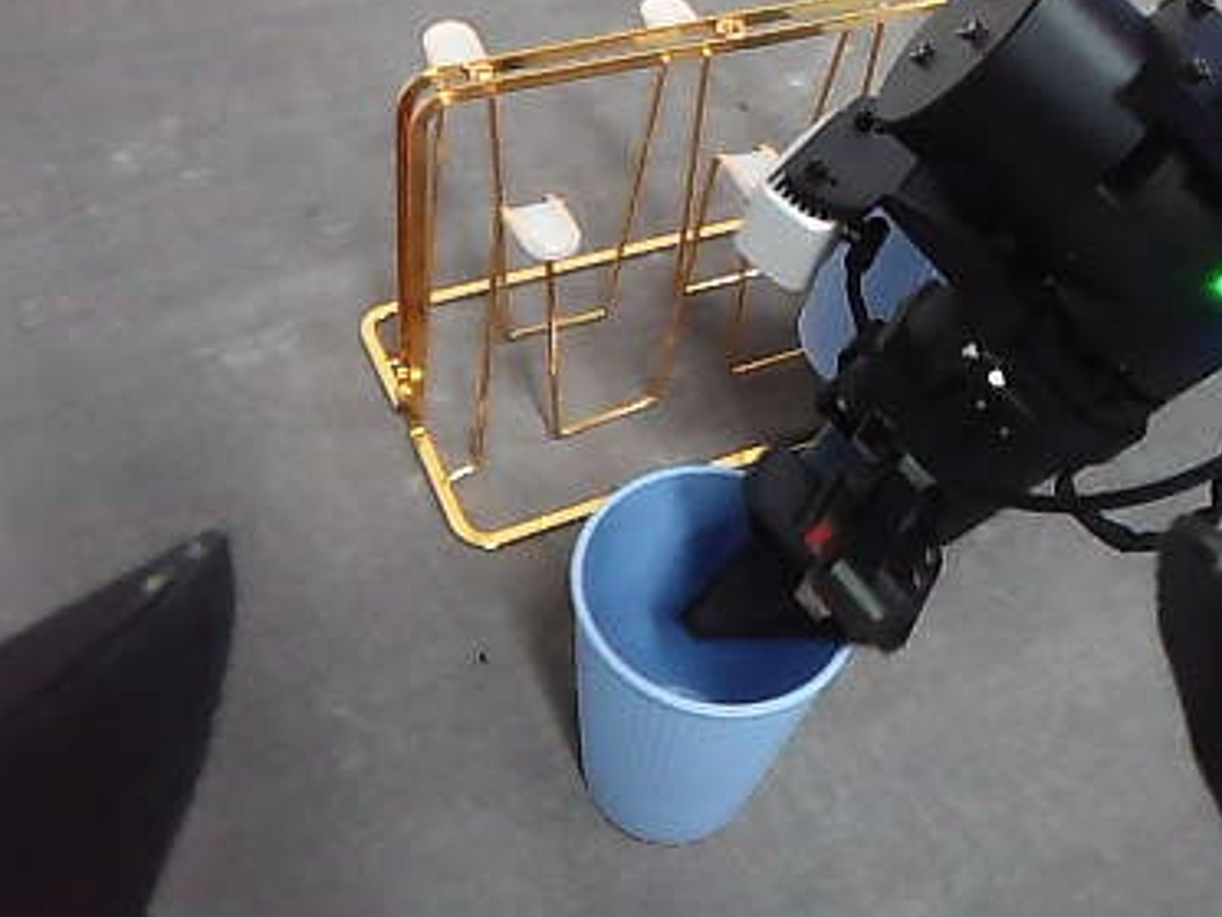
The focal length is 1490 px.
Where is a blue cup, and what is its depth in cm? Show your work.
Location: (684, 721)
Edge pixels: (593, 518), (758, 783)
Size in the image = √((758 − 593)² + (783 − 518)²) = 312 px
Physical size ≈ 9.3 cm
Distance from the camera = focal length × physical size ÷ size in the image = 1490 × 9.3 ÷ 312 = 44.4 cm
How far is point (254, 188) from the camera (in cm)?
67.0
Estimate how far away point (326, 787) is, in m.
0.481
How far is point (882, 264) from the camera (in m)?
0.451
